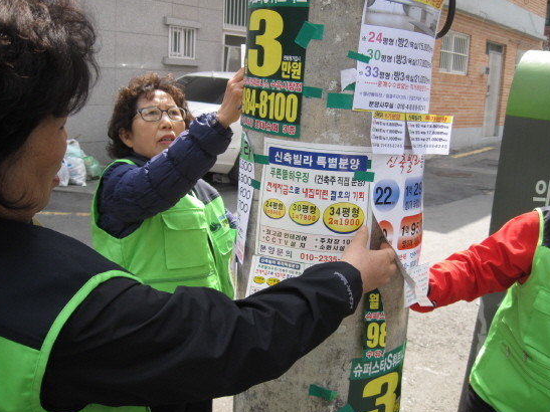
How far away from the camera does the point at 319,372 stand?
5.94 feet

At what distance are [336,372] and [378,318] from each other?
208mm

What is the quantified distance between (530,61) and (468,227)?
5471 mm

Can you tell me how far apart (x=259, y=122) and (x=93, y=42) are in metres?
0.59

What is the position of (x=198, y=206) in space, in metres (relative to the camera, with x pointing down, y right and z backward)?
(0.00, -0.32, -2.54)

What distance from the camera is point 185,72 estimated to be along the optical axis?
1178 centimetres

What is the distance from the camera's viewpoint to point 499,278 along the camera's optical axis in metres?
2.00

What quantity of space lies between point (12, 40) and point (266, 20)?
30.6 inches

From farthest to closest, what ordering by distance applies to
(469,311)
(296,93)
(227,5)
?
(227,5)
(469,311)
(296,93)

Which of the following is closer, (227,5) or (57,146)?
(57,146)

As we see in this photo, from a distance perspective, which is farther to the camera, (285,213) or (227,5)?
(227,5)

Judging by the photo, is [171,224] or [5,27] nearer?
[5,27]

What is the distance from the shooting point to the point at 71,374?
1.13 m

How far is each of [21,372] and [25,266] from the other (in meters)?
0.19

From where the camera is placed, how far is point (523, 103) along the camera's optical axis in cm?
263

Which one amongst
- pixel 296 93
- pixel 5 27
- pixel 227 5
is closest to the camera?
pixel 5 27

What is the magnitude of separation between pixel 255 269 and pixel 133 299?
2.13ft

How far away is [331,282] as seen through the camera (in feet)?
4.44

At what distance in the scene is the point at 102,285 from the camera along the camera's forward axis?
1.18m

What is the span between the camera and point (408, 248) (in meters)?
1.77

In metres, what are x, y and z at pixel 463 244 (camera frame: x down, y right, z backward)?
(0.45, 2.20, -6.99)

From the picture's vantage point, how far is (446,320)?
4.85 m

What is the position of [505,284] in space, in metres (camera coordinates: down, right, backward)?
(0.27, 0.78, -2.02)
